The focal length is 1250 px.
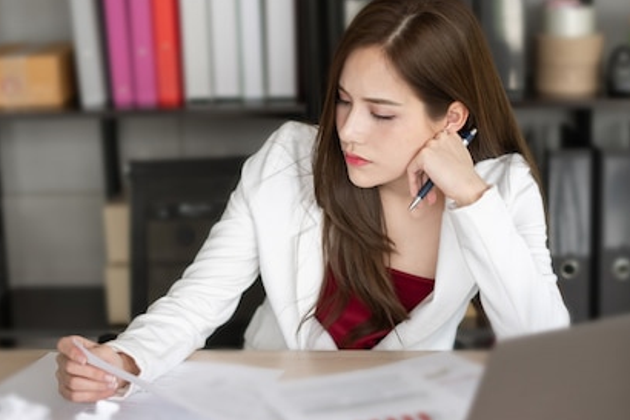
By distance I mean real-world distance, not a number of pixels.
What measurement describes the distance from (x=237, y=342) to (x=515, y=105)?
100 centimetres

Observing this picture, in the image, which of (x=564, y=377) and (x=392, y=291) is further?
(x=392, y=291)

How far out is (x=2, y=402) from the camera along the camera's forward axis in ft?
3.95

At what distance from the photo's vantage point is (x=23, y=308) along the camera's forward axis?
3120 mm

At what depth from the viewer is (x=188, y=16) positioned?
2720 mm

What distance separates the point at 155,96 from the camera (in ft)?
9.21

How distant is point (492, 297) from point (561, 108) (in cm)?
149

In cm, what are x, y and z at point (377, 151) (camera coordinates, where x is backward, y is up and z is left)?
(-171, 8, -9)

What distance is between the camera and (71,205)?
10.6ft

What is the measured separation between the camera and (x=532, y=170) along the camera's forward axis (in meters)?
1.80

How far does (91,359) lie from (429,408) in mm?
342

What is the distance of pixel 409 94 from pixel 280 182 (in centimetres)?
24

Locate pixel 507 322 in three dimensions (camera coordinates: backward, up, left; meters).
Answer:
(-1.58, -0.14, -0.24)

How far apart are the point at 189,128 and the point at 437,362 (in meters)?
1.92

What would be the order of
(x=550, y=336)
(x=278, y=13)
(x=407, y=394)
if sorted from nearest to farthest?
(x=550, y=336), (x=407, y=394), (x=278, y=13)

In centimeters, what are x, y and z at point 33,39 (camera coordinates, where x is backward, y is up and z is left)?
(-312, 43, 71)

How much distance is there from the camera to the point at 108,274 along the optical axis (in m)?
2.97

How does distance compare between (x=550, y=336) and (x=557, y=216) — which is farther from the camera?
(x=557, y=216)

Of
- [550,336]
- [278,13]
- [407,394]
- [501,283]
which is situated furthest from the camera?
[278,13]

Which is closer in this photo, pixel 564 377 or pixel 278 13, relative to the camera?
pixel 564 377

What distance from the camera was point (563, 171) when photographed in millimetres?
2686

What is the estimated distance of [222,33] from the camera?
2.72 meters

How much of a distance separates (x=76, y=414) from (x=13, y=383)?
0.13 meters
